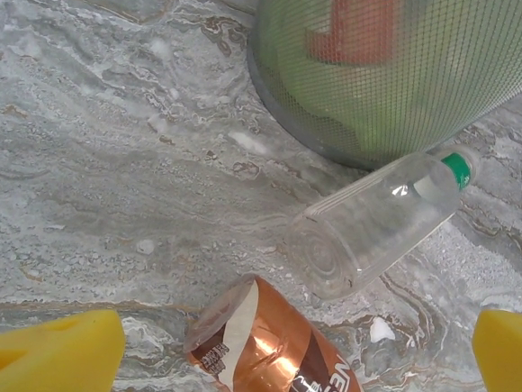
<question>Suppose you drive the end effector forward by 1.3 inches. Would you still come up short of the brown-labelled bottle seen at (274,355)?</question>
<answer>yes</answer>
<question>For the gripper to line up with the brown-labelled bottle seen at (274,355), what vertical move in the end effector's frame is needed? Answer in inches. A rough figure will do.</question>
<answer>down: 3</answer>
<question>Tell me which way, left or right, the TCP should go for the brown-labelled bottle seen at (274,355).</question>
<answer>left</answer>
